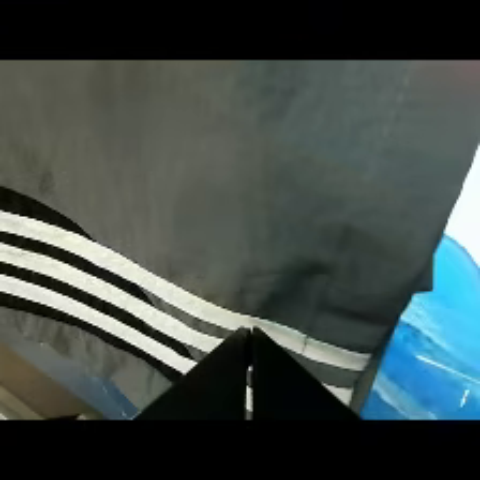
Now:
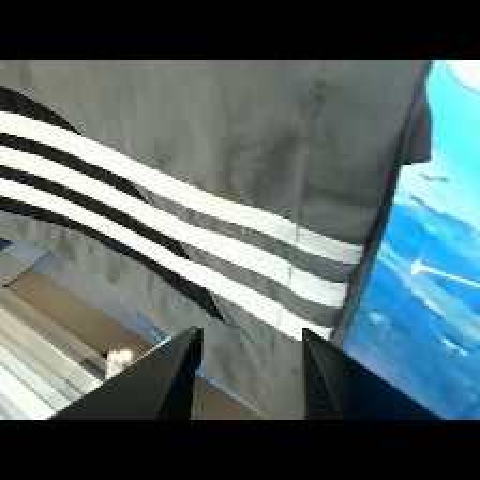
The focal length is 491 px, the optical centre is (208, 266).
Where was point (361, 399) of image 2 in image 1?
on the gripper
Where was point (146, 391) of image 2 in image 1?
on the gripper
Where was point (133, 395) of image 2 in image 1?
on the gripper
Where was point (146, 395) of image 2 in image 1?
on the gripper
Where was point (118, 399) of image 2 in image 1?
on the gripper
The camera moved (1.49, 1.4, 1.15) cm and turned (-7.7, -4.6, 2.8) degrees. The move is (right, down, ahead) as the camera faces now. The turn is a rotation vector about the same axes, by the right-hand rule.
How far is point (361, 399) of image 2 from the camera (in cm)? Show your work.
In image 1: it moves with the camera, so can't triangulate
Estimated depth ≈ 11.2 cm
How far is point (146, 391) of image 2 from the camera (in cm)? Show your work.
In image 1: it moves with the camera, so can't triangulate
Estimated depth ≈ 11.6 cm
